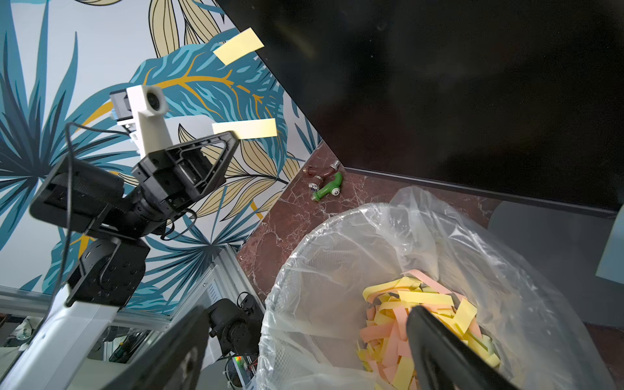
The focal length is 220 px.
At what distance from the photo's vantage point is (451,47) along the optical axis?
0.472ft

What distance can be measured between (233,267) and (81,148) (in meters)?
0.447

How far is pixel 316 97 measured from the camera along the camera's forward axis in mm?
255

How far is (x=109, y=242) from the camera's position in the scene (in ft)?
0.891

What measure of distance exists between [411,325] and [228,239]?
72.9 centimetres

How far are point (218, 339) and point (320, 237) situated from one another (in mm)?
310

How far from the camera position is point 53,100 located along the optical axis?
0.400m

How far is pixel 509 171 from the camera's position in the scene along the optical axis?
21.7cm

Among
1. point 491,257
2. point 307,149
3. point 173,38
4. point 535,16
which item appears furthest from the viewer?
point 307,149

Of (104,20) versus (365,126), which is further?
(104,20)

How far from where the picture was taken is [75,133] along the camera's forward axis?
433 mm

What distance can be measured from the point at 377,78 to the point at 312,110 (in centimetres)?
10.7

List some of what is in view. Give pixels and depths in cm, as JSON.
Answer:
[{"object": "yellow sticky note", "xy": [244, 129], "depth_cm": 25.4}, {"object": "monitor", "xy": [438, 84], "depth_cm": 17.0}, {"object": "plastic-lined bin", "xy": [287, 269], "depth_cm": 24.7}]

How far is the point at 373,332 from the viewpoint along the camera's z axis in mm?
365

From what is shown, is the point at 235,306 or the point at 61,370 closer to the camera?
the point at 61,370

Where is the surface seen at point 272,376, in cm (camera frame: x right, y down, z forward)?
(-3.2, 16.2, 20.5)

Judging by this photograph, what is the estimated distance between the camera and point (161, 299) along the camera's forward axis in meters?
0.681

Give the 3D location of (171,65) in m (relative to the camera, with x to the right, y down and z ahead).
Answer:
(-0.298, -0.259, 0.481)
